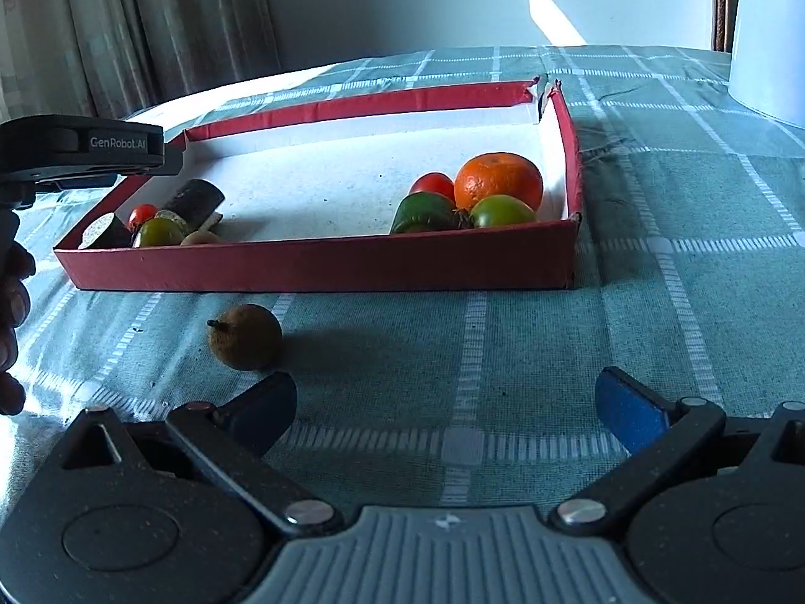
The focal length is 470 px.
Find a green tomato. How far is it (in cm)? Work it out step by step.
Position in the image: (498, 211)
Edges: (471, 213), (529, 207)
Size in the image = √((529 - 471)² + (213 - 207)²) = 58 px
Physical size ≈ 2.5 cm
Depth = focal length × physical size / size in the image = 470 × 2.5 / 58 = 20.3 cm
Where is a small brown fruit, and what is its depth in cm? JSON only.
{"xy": [246, 337], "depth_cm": 16.5}
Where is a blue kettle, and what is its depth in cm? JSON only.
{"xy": [797, 28], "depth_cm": 27.9}
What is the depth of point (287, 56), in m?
1.24
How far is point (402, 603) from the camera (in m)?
0.04
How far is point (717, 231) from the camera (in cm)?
21.3
